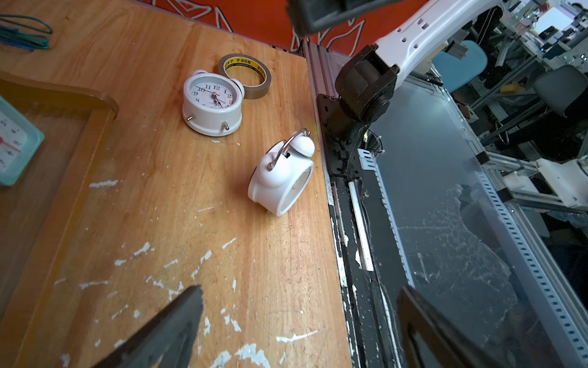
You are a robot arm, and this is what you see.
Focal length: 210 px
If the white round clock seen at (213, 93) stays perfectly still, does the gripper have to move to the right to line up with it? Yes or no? No
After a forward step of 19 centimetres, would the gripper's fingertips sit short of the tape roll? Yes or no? Yes
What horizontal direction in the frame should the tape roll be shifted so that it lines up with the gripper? Right
